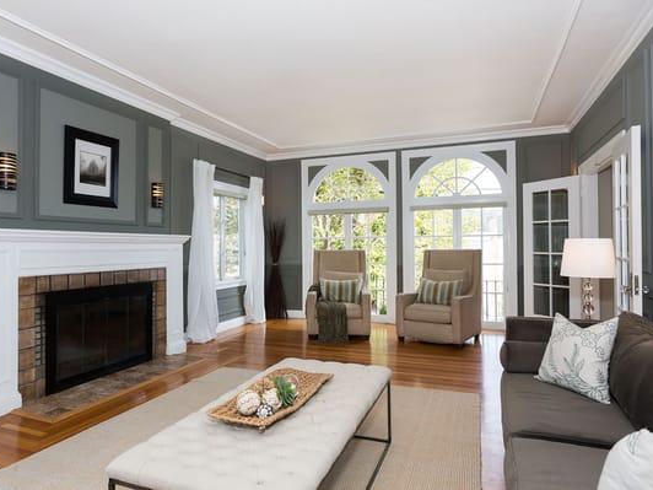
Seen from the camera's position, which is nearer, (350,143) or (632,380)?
(632,380)

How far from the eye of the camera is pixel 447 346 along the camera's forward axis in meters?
4.97

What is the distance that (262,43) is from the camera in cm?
324

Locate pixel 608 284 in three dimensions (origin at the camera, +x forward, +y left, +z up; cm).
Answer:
(479, -313, -44)

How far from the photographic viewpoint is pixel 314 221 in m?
6.91

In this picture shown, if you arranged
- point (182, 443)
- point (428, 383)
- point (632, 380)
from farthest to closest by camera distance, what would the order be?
point (428, 383)
point (632, 380)
point (182, 443)

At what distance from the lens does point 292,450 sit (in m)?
1.55

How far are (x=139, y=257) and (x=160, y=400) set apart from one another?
1.59 meters

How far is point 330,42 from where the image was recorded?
10.6 feet

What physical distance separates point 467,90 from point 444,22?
4.57ft

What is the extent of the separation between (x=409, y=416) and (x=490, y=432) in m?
0.52

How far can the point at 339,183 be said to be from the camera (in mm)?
6747

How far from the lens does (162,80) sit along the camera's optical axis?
3880mm

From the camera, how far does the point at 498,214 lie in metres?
5.97

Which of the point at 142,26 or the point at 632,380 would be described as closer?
the point at 632,380

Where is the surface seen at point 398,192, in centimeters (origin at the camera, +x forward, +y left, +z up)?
(632, -107, 79)

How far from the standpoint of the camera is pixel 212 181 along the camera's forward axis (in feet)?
18.0

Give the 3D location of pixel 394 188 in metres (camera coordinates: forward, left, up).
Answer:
(6.33, -1.02, 0.85)

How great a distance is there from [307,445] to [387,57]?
3059 mm

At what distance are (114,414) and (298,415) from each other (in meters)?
1.81

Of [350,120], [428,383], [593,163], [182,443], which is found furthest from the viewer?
[350,120]

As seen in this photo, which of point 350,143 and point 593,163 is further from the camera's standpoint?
point 350,143

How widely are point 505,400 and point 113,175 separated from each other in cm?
381
